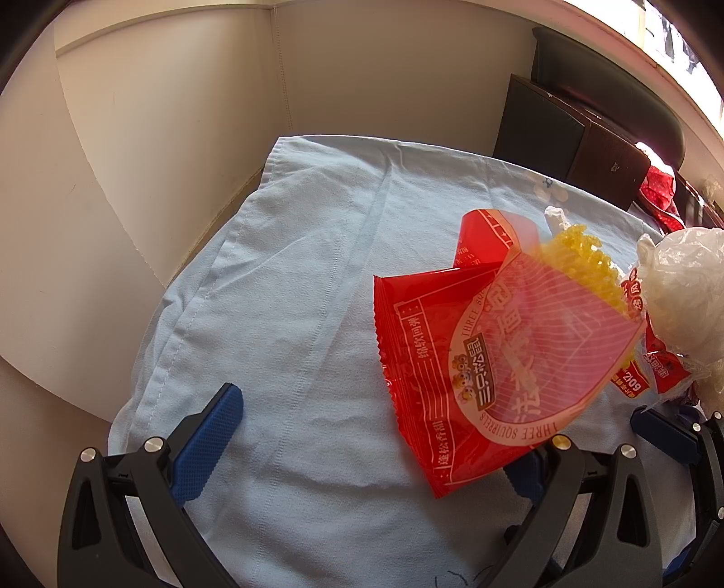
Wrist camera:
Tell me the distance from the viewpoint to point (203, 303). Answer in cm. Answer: 13.3 centimetres
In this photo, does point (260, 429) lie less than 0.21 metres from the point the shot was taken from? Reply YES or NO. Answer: YES
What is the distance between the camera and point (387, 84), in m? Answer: 0.848 metres
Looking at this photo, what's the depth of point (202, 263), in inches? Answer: 5.8 inches
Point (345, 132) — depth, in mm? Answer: 1082 millimetres
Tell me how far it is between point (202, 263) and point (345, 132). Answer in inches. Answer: 47.6 inches
